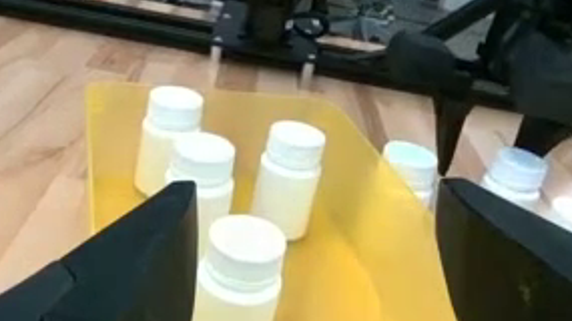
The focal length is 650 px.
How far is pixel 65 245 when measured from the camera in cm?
38.2

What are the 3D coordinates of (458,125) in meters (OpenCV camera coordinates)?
(0.129, -0.027, 0.492)

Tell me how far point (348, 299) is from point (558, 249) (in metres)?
0.33

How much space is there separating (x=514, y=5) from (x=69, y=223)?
1.090ft

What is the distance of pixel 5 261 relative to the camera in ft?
1.18

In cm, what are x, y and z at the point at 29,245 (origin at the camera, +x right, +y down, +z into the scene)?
(-14.8, 4.9, 37.5)

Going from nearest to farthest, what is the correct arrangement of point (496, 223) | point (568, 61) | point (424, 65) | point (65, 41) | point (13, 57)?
point (496, 223) → point (568, 61) → point (424, 65) → point (13, 57) → point (65, 41)

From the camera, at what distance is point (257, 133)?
48.2 centimetres

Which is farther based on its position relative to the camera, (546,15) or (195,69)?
(195,69)

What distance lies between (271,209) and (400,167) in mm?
86

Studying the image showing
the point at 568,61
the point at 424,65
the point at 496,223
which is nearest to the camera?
the point at 496,223

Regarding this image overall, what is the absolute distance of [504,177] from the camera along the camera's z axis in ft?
1.50

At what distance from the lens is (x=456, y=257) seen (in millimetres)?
99

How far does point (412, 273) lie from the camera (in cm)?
37.8

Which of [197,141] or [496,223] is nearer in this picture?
[496,223]

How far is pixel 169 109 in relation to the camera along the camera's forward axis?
0.42m

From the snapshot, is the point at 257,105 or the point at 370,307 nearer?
the point at 370,307

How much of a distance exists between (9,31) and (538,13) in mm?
527

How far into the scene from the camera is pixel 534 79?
42.0 centimetres

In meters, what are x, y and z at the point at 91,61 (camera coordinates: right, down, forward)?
(-0.199, -0.101, 0.649)

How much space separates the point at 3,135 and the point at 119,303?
0.46 meters

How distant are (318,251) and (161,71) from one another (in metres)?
0.32

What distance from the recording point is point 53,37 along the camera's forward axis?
0.69m
